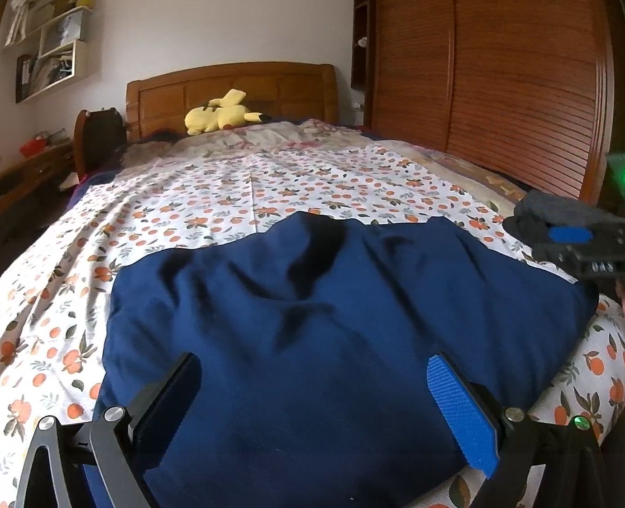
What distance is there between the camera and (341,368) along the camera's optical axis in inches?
7.95

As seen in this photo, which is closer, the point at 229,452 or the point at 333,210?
the point at 229,452

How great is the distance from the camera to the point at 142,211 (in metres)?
0.555

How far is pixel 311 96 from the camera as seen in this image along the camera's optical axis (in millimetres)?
1767

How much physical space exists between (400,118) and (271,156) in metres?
0.833

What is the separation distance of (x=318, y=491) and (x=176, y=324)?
19.4 centimetres

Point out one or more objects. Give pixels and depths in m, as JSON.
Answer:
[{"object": "navy blue garment", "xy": [317, 307], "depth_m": 0.259}, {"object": "yellow plush toy", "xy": [221, 115], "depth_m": 1.476}, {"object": "wooden wardrobe", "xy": [498, 72], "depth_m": 0.692}, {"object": "wooden headboard", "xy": [235, 85], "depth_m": 1.577}]

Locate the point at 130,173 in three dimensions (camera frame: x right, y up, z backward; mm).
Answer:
(-792, 368, -993)

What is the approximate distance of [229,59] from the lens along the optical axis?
153.7cm

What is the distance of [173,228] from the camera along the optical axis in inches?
18.85

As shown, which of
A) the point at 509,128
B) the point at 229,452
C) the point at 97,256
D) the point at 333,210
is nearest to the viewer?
the point at 229,452

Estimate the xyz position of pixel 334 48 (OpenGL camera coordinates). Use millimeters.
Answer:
(161, 1588, -1712)

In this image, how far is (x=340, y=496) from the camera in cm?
10.9

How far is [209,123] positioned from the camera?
145.3 centimetres

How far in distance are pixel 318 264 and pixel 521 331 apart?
0.766ft

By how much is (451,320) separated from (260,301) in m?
0.182

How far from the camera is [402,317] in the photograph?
24.4cm

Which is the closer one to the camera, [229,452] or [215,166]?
[229,452]
